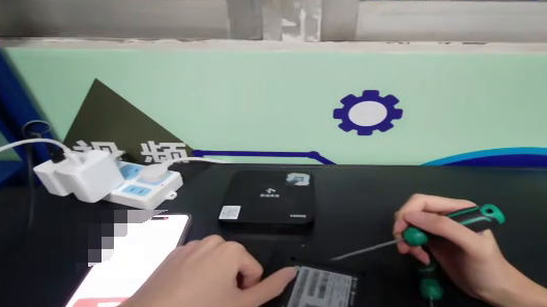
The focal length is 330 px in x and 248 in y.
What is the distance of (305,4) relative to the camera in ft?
1.256

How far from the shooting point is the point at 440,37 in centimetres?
44.8

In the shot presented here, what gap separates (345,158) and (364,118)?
9.7 cm

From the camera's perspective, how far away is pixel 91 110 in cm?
48.1

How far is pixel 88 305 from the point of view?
1.085 ft

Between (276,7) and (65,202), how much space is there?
1.406 feet

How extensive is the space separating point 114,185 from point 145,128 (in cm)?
11.8

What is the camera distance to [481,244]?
0.240m

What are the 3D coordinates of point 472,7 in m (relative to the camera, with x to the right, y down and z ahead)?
(0.290, -0.280, 0.414)

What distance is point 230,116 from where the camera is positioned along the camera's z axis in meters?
0.465

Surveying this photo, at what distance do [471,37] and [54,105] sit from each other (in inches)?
24.76

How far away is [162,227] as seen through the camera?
1.285 feet

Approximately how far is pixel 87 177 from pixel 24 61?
0.701 feet

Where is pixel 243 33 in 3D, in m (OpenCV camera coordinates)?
(-0.044, -0.245, 0.478)

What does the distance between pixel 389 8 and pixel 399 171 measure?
32.7 centimetres

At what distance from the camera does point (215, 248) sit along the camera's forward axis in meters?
0.289

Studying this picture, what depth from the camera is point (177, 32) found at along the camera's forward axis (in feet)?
1.568

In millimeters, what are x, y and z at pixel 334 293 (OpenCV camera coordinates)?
(54, 156, 301)
